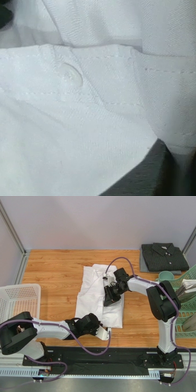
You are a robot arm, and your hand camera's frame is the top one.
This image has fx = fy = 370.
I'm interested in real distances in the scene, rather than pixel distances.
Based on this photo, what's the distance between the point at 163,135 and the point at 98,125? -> About 54 mm.
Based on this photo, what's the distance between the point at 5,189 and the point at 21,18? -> About 142 mm.
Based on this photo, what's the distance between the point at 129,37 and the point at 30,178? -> About 147 mm.
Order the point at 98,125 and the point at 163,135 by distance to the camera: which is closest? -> The point at 163,135.
